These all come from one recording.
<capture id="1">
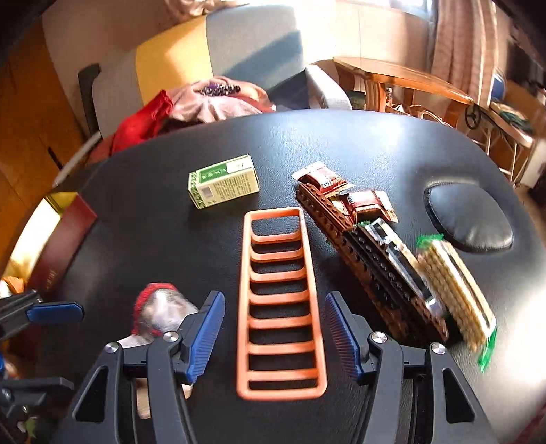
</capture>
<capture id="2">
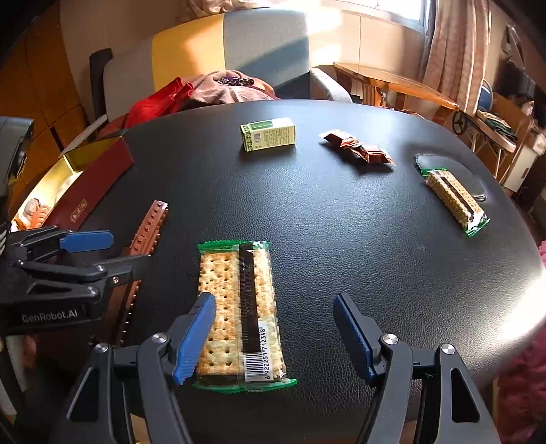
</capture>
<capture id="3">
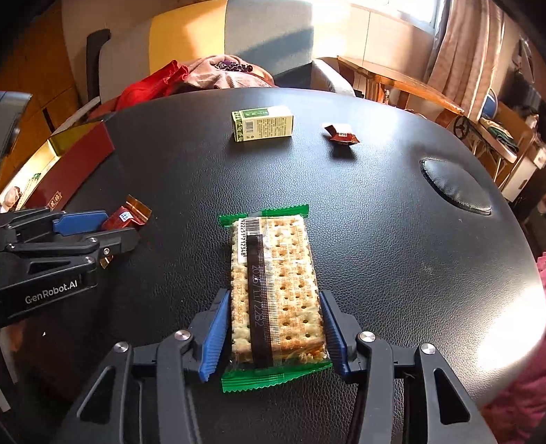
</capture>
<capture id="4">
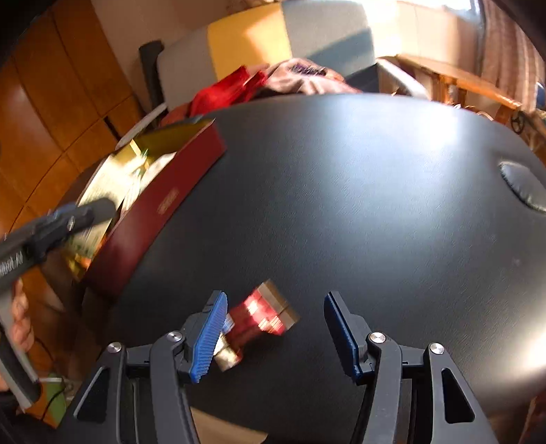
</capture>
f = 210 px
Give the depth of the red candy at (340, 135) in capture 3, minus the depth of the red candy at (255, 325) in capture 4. 11.3 centimetres
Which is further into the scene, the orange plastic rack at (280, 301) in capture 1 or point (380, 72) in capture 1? point (380, 72) in capture 1
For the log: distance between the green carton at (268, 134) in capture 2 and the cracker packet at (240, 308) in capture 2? 22.9 centimetres
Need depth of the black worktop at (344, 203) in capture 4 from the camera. 20.2 centimetres
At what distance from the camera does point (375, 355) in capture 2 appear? 6.1 centimetres
